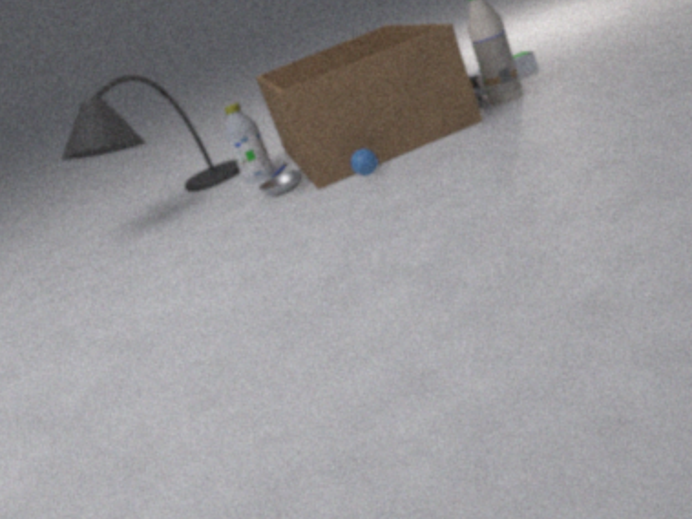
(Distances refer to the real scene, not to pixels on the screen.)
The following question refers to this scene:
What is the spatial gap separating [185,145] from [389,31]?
0.87m

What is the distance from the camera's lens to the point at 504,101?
131.8 cm

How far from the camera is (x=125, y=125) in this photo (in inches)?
51.83

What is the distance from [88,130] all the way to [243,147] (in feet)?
0.92

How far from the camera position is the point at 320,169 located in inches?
48.34

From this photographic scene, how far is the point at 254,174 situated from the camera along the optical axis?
143.0 centimetres

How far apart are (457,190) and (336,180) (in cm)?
29.6

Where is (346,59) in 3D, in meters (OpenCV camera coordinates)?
(0.000, -0.421, 1.572)

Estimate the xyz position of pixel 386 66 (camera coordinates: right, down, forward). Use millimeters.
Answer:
(65, -309, 1202)

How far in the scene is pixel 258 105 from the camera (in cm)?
243.9

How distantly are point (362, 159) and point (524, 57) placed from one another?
49.6 cm

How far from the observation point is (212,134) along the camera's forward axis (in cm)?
220.9

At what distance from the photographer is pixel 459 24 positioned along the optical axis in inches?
98.34

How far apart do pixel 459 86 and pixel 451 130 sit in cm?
7.3

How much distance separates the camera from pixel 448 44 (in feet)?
3.98

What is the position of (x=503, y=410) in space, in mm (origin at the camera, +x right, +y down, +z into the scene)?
(110, 105, 543)

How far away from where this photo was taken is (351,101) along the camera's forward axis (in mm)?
1206
